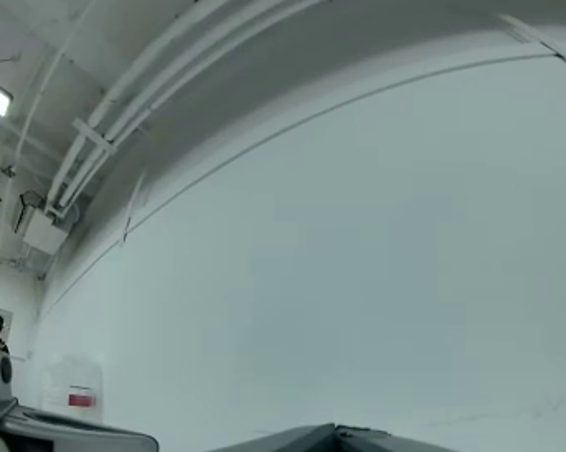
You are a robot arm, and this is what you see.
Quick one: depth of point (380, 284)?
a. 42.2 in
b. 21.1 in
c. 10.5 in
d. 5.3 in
b.
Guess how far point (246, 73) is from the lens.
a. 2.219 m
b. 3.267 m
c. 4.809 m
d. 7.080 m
a.
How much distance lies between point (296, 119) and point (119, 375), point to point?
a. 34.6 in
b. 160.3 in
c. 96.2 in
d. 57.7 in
d.
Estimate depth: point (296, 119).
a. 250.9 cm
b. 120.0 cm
b.
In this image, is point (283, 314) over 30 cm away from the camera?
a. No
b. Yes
b.
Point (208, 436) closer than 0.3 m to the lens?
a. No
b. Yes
a.
